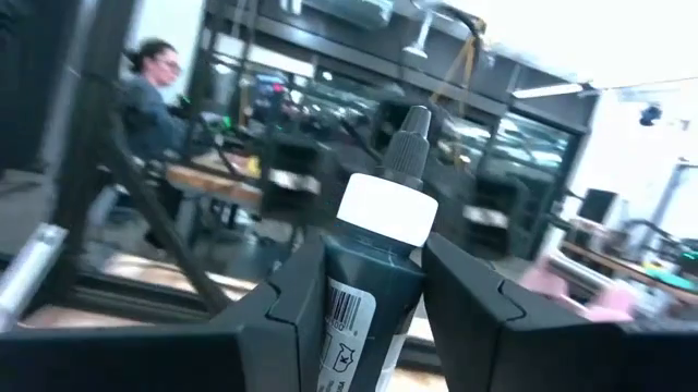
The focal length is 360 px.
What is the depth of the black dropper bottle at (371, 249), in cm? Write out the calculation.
Actual span ≈ 2.2 cm
Endpoints: (325, 240), (408, 256)
Span in the image = √((408 - 325)² + (256 - 240)²) = 85 px
Distance = focal length · actual span / span in the image = 360 · 2.2 / 85 = 9.3 cm
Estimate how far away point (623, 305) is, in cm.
35.1
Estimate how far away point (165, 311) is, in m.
0.484
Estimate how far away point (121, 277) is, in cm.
51.3
